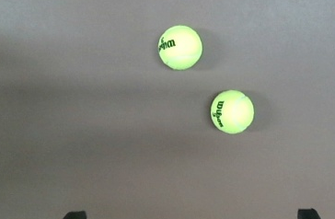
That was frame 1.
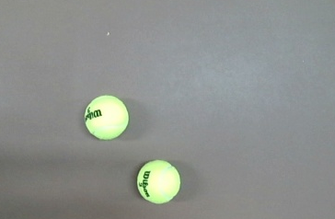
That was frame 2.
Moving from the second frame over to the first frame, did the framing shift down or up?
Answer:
down
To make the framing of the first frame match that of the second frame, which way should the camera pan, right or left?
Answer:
right
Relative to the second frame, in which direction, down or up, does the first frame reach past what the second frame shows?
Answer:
down
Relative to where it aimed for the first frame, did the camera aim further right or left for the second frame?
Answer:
right
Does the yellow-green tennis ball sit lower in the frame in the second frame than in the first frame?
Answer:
yes
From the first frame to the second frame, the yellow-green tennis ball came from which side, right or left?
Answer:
right
